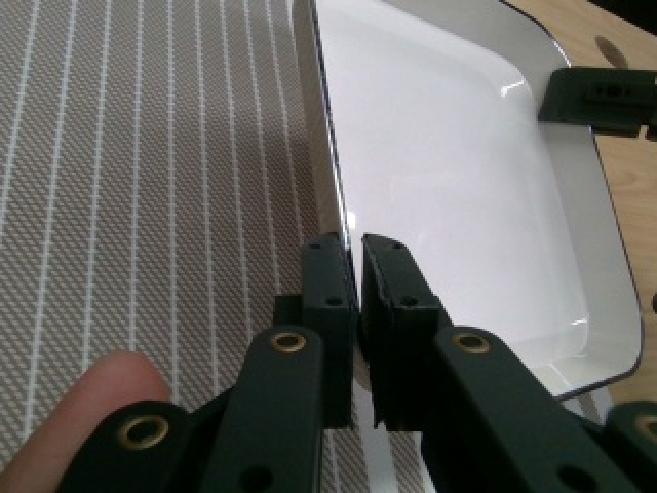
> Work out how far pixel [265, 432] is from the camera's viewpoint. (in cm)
5.2 centimetres
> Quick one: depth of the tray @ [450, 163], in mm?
171 millimetres
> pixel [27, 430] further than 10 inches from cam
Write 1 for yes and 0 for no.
0
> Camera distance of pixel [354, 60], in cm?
16.1 centimetres
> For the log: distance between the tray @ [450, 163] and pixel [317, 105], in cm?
7.6 centimetres
